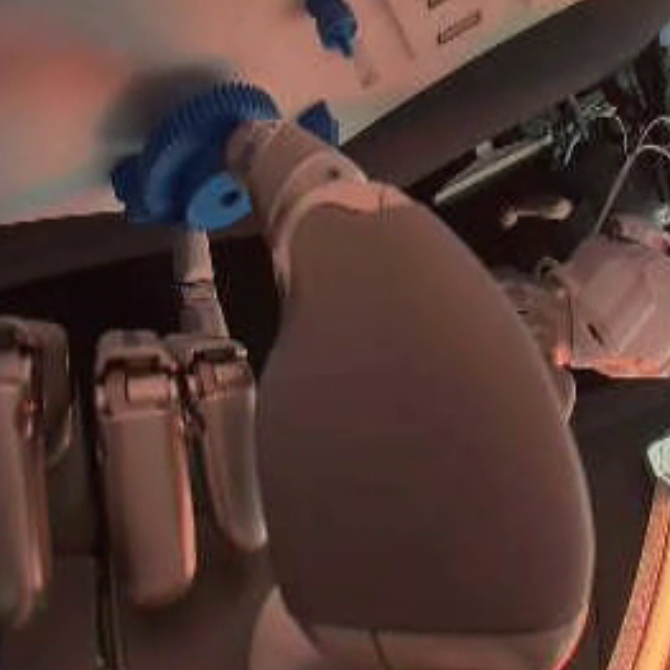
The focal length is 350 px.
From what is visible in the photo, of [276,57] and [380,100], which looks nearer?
[276,57]

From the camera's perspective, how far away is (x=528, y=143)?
4.093ft

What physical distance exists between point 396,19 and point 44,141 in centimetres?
14.0

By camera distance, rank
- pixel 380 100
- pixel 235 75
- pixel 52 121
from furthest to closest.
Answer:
pixel 380 100
pixel 235 75
pixel 52 121

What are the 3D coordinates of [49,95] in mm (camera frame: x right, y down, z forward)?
(-84, -57, 68)

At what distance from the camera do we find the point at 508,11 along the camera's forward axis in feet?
0.450

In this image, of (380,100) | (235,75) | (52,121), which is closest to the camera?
(52,121)

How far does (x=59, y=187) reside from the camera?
0.365 ft

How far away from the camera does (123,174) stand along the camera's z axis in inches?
4.79

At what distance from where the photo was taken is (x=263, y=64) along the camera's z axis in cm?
11.7

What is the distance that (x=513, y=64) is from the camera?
0.748ft

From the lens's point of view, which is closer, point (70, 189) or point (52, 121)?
point (52, 121)

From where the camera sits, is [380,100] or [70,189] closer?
[70,189]

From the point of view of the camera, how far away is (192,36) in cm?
8.4

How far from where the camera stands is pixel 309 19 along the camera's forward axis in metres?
0.104

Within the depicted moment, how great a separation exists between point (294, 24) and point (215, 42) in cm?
3.0

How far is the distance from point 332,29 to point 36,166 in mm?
118

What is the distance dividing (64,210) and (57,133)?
0.199 ft

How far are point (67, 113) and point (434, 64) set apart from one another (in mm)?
191

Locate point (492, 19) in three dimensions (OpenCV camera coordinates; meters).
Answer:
(0.087, -0.127, 0.138)

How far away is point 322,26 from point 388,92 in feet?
0.371

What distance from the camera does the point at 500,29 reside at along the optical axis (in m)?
0.156

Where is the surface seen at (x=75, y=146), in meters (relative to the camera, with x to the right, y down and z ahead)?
(-0.097, -0.056, 0.096)
